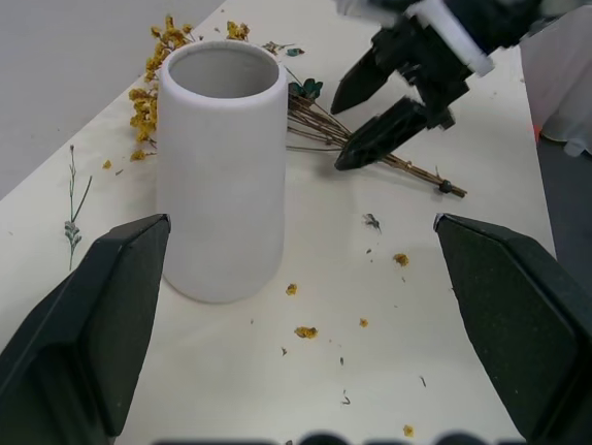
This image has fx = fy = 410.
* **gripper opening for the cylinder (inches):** 2.4
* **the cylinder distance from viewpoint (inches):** 6.5
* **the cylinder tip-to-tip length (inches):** 5.6
